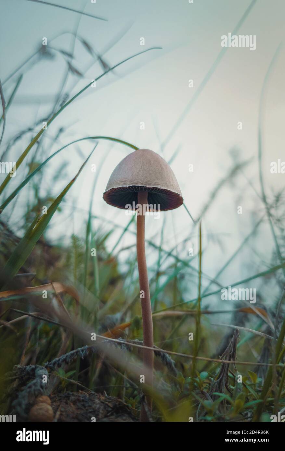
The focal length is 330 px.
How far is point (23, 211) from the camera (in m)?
0.154
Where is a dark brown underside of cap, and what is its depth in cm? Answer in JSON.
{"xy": [152, 197], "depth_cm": 14.8}
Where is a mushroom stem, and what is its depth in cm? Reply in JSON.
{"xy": [145, 301], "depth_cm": 11.3}
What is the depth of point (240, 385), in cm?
10.2
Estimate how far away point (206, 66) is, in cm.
15.0
